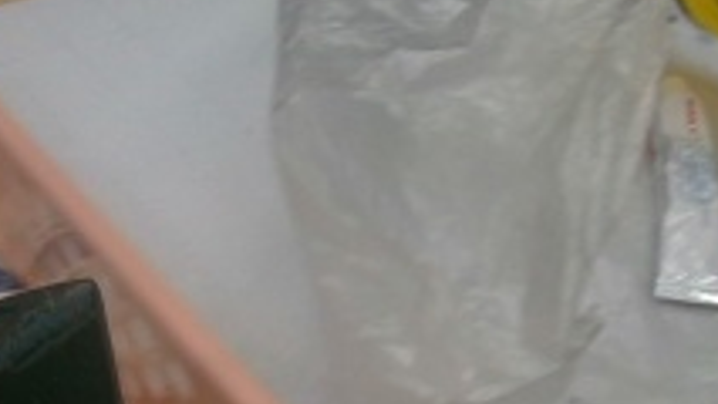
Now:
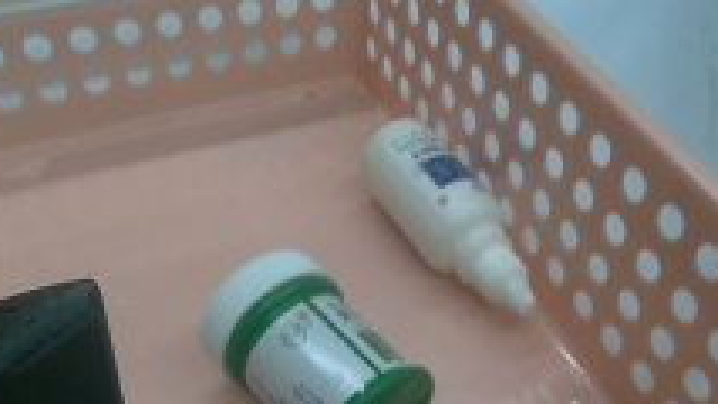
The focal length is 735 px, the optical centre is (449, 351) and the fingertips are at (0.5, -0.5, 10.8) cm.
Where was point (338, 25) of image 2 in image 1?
out of view
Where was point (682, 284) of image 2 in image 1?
out of view
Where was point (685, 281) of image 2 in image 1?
out of view
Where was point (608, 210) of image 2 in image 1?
[138, 357]
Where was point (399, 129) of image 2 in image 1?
out of view
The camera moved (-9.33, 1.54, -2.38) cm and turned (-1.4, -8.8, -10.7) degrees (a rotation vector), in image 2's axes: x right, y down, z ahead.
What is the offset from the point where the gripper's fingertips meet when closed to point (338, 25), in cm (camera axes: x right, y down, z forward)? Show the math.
Same point in image 1: out of view, so can't triangulate
Estimated depth ≈ 29.5 cm
Right of the camera = (x − centre x) × depth / focal length = (338 − 449) × 29.5 / 735 = -4.5 cm
Down from the camera = (y − centre y) × depth / focal length = (25 − 351) × 29.5 / 735 = -13.1 cm
From the fingertips = (right, down, depth) − fingertips = (-4.5, -13.1, 29.5) − (0.5, -0.5, 10.8) = (-5.0, -12.6, 18.7) cm
Between the fingers? no
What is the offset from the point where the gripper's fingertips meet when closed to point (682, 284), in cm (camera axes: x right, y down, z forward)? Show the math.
Same point in image 1: out of view, so can't triangulate
Estimated depth ≈ 18.6 cm
Right of the camera = (x − centre x) × depth / focal length = (682 − 449) × 18.6 / 735 = 5.9 cm
Down from the camera = (y − centre y) × depth / focal length = (284 − 351) × 18.6 / 735 = -1.7 cm
From the fingertips = (right, down, depth) − fingertips = (5.9, -1.7, 18.6) − (0.5, -0.5, 10.8) = (5.4, -1.2, 7.8) cm
Between the fingers? no
